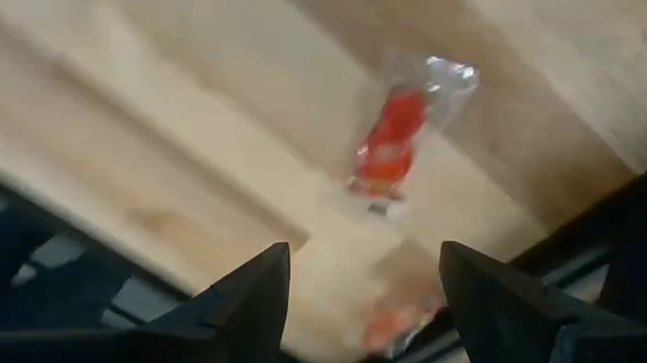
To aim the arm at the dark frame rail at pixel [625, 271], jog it 10.8 cm to the right and 2.4 cm down.
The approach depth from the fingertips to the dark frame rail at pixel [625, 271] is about 2.9 cm.
